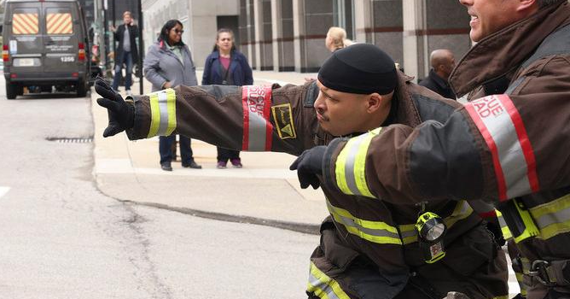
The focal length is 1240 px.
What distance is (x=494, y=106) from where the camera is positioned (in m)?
2.79

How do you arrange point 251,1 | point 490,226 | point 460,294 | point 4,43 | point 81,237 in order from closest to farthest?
point 460,294, point 490,226, point 81,237, point 4,43, point 251,1

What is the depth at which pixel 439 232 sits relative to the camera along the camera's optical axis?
3.81 m

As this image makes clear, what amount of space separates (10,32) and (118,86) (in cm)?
315

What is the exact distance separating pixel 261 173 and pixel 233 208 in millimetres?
2929

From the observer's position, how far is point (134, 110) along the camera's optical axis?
12.8ft

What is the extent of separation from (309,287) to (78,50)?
27.3 m

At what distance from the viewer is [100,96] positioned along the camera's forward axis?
3.91 m

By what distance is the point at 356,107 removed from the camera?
12.2 feet

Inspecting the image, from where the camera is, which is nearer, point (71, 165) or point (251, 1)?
point (71, 165)

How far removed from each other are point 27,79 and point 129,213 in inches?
754

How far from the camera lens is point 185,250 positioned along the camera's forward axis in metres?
9.82

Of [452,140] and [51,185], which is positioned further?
[51,185]

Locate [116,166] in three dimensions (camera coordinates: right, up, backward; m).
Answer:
(-2.10, -0.21, -15.44)

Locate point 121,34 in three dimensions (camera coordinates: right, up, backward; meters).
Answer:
(-3.44, 2.42, -26.11)

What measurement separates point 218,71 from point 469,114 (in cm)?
1186

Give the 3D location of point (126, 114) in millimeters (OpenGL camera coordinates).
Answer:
(-496, 111, -3885)

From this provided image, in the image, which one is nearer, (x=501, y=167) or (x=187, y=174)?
(x=501, y=167)

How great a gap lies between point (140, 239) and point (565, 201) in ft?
25.0

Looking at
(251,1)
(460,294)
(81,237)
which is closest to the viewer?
(460,294)

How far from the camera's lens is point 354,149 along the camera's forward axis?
2.85 meters

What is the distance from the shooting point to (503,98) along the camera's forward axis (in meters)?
2.80

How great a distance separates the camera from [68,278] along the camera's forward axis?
862 cm
